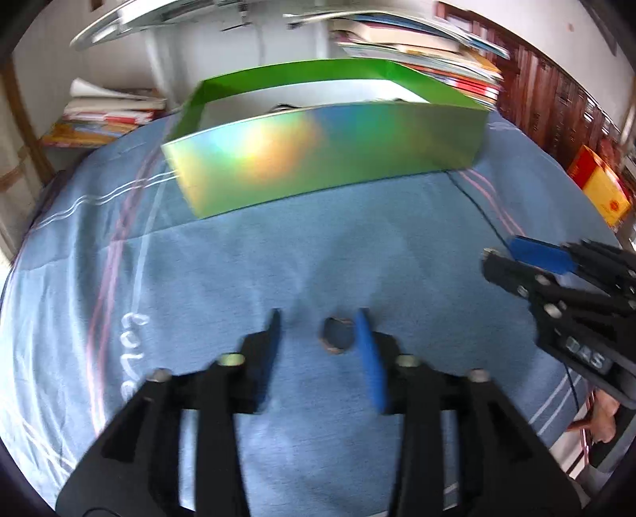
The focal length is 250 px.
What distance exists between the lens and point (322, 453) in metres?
0.089

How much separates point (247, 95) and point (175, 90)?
32.3 cm

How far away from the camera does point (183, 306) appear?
0.138m

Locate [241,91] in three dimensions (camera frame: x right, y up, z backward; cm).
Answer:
(-10.3, 21.6, -26.4)

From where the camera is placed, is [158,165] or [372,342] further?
[158,165]

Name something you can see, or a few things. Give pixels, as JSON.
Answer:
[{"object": "plain ring", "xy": [336, 341]}]

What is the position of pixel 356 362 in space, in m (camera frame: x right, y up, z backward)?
(0.020, -0.058, -0.118)

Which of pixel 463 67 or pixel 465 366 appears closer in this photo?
pixel 465 366

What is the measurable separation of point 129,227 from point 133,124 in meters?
0.311

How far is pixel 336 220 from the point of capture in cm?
17.7

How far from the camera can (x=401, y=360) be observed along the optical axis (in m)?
0.077

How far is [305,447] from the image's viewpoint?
91 mm

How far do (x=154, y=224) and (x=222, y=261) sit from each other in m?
0.089

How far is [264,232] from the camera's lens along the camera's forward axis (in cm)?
17.2

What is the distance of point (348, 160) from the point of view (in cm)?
17.6

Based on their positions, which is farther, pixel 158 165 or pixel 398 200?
pixel 158 165

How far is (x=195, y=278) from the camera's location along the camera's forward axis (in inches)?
5.91

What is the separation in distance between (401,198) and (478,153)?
14.7 centimetres
